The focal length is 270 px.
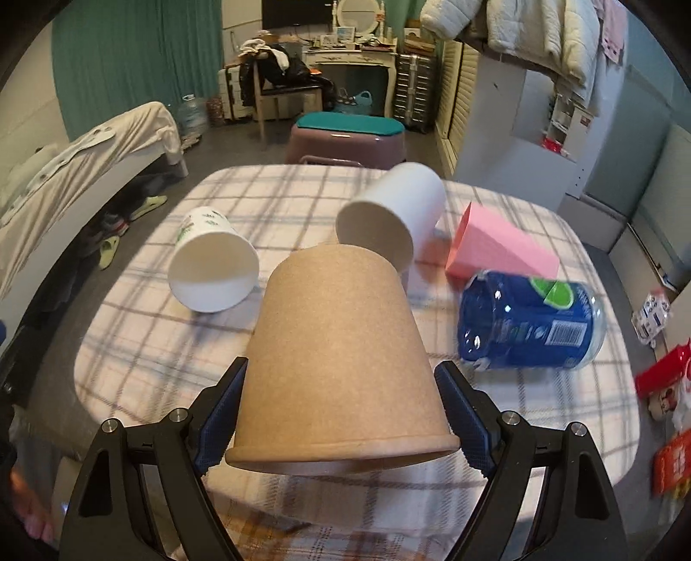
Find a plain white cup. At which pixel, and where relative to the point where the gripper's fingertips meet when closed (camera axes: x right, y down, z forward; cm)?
[389, 220], offset (3.0, -8.5, 5.3)

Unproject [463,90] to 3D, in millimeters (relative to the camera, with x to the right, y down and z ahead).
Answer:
(692, -1169, 1119)

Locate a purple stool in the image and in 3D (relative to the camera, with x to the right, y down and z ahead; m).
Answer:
(346, 138), at (0.002, -0.381, 0.595)

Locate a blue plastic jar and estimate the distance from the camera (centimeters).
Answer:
[531, 319], 12.7 centimeters

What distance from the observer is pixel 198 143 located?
1886 millimetres

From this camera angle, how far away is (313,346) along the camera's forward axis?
83 mm

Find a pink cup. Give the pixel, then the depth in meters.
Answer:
[497,250], 0.181 meters

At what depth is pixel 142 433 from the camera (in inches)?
2.23

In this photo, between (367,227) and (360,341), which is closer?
(360,341)

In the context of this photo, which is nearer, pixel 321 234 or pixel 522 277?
pixel 522 277

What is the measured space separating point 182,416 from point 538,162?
1.392 metres

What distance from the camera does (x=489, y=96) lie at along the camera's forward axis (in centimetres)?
73.8

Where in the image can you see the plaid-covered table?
(143, 345)

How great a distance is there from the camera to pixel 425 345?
0.613 ft

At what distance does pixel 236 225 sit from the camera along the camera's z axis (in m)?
0.272

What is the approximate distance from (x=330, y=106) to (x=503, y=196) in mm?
1526

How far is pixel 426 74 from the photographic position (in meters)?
1.484

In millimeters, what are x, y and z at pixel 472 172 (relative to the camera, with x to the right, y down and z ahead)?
(580, -537, 1035)

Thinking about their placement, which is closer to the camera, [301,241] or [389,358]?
[389,358]

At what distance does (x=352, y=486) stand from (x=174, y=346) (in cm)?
16.7

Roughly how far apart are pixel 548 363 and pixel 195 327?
26.4cm

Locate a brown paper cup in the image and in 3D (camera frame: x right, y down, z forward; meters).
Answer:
(337, 358), at (-0.002, 0.021, 0.079)

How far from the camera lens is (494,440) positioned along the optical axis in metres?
0.060
